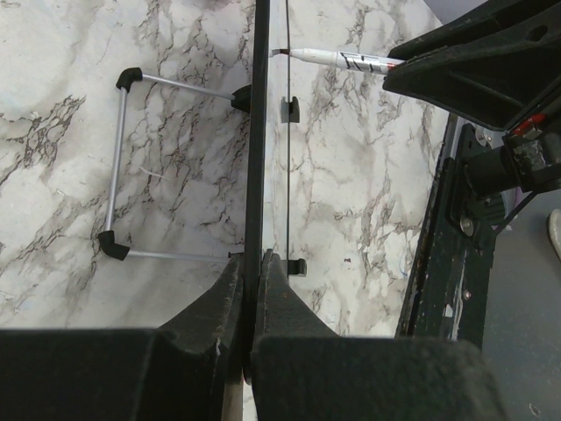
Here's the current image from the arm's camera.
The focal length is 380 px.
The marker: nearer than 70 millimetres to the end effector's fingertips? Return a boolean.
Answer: False
